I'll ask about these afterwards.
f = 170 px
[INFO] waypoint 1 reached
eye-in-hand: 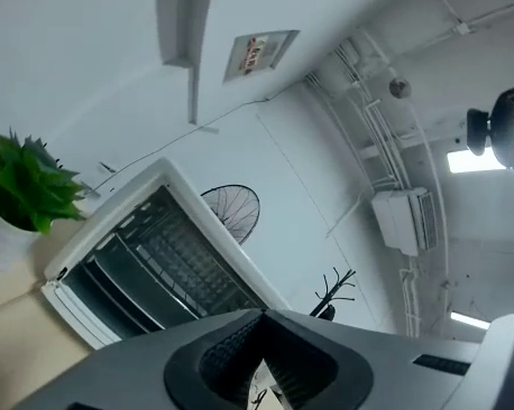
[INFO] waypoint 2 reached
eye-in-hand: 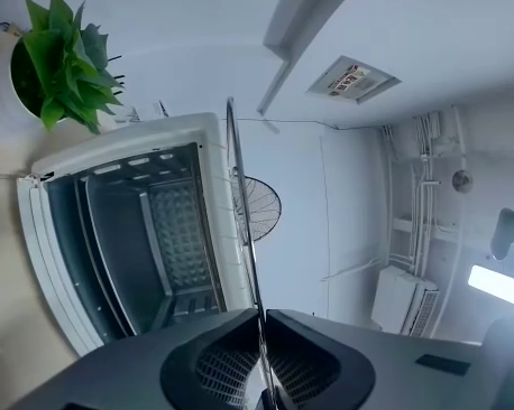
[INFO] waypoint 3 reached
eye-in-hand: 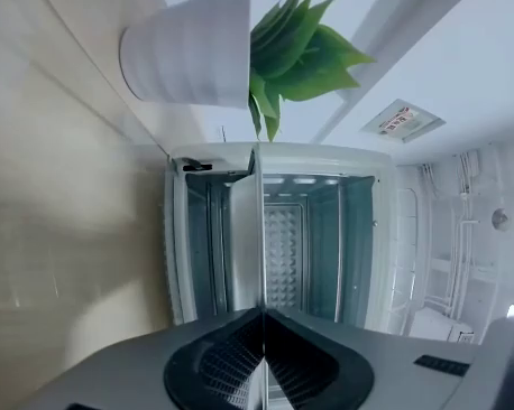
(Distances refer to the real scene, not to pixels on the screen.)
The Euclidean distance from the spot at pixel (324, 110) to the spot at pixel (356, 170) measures 1.11 m.
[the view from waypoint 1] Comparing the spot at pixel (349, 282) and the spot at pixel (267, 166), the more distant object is the spot at pixel (349, 282).
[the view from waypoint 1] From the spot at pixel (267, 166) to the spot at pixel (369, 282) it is 2.37 m.
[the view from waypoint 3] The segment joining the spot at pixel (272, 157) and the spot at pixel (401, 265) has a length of 2.32 m.
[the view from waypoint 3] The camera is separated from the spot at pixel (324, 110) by 1.04 m.
